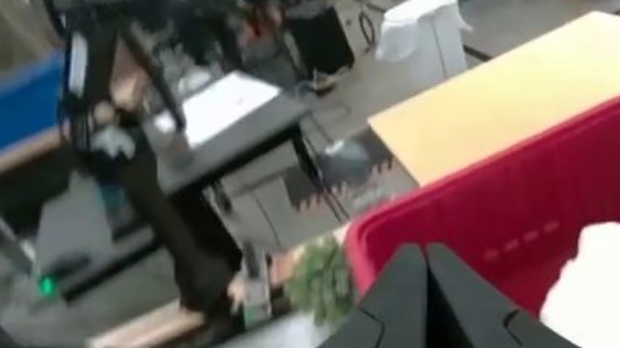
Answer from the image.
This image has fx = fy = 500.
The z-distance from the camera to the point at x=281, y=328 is 0.898 metres.
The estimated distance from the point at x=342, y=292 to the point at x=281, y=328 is 0.207 metres.
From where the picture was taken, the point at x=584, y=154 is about 0.597 metres away.
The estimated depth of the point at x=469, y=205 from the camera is 0.597 metres.
